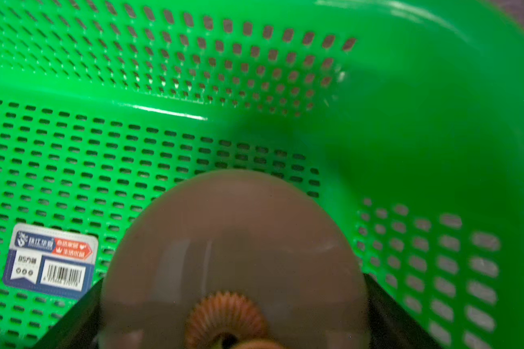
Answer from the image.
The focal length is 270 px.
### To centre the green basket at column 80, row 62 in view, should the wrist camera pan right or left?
left

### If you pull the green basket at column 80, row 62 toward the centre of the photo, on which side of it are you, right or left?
right

